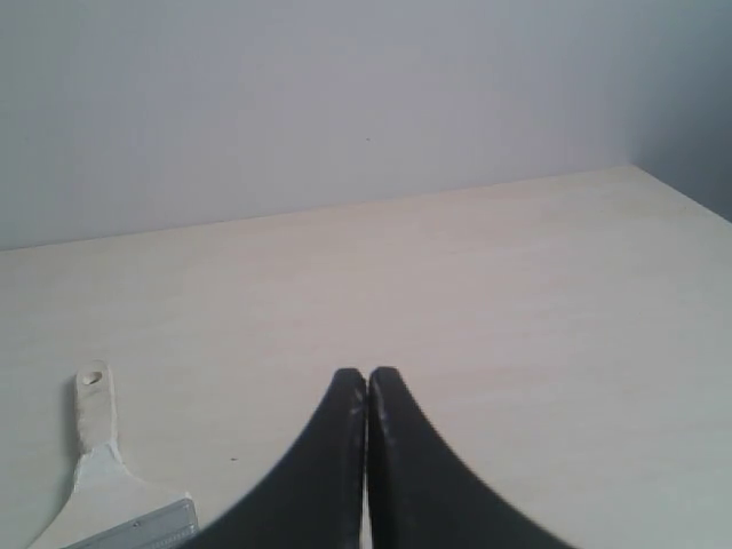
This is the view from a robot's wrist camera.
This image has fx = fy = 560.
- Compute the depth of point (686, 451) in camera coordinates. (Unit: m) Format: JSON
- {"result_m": 0.341}
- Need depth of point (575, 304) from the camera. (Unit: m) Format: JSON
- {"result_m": 0.476}
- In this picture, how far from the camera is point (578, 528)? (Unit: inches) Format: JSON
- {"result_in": 11.9}
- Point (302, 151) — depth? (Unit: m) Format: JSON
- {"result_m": 0.647}
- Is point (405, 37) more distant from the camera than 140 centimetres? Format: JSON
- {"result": false}
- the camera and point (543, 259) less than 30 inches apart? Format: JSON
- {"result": true}
